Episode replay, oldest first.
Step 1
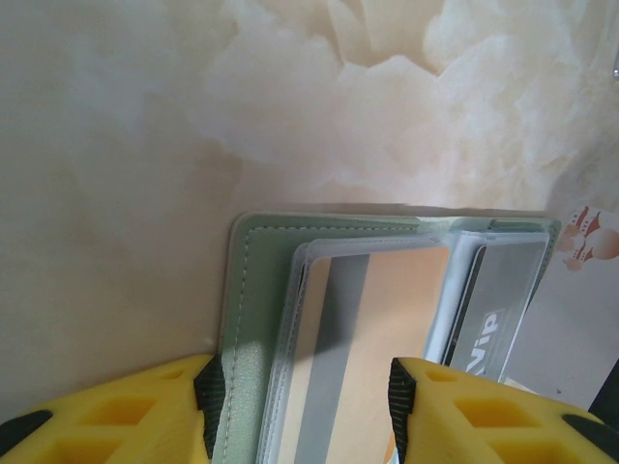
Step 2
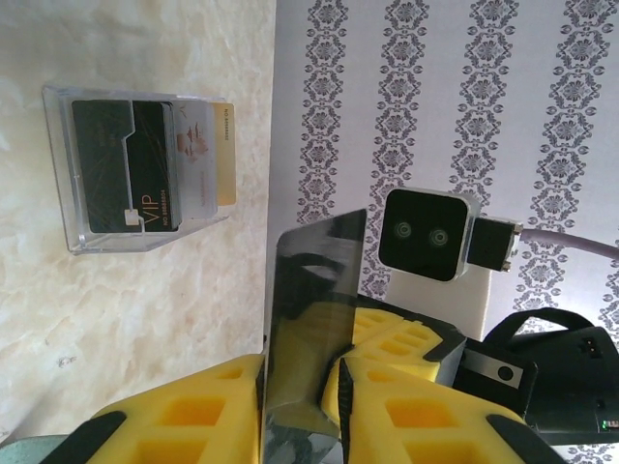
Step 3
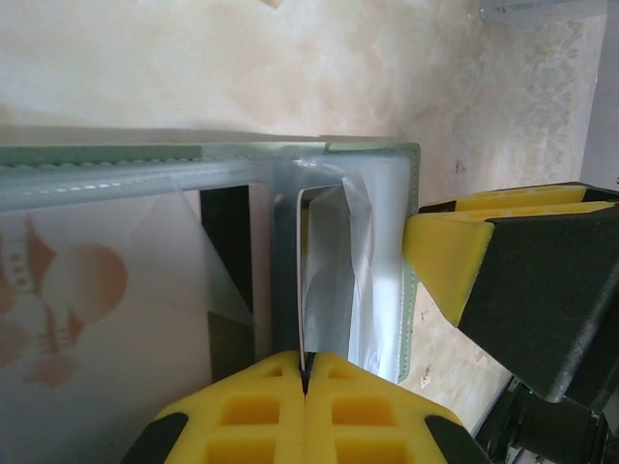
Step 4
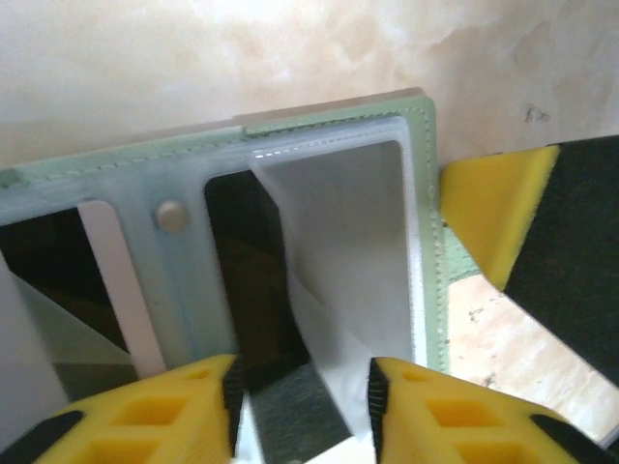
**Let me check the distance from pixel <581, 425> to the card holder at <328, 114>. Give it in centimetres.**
Approximately 25.1 centimetres

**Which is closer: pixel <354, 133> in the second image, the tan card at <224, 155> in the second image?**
The tan card at <224, 155> in the second image

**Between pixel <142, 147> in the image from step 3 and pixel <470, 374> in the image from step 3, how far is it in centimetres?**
Approximately 27.6 centimetres

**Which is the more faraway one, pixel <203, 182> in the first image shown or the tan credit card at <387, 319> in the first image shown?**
The tan credit card at <387, 319> in the first image shown

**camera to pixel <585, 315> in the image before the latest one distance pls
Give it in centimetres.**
Approximately 10.1 centimetres

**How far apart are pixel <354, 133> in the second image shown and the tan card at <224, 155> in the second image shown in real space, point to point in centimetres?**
Approximately 41.0 centimetres

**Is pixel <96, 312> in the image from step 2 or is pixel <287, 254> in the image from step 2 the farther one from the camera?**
Pixel <96, 312> in the image from step 2

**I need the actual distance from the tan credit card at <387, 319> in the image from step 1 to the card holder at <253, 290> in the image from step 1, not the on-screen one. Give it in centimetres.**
Approximately 4.4 centimetres

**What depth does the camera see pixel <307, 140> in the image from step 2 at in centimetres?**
Approximately 69.7 centimetres

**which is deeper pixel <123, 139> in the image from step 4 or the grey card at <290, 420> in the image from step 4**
The grey card at <290, 420> in the image from step 4

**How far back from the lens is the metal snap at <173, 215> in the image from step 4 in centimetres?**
Approximately 8.1 centimetres

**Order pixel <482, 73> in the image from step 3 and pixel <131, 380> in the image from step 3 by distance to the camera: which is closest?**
Pixel <131, 380> in the image from step 3

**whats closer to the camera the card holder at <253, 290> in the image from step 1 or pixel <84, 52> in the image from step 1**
Pixel <84, 52> in the image from step 1

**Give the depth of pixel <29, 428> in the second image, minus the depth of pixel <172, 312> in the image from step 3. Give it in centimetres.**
15.1 centimetres

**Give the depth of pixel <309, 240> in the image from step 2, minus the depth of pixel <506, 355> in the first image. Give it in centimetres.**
-8.9 centimetres

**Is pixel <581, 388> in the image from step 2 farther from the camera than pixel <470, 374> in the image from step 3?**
No

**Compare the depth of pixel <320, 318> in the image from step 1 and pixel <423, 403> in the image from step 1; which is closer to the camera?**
Pixel <423, 403> in the image from step 1

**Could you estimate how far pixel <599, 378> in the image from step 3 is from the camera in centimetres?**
Approximately 10.7 centimetres

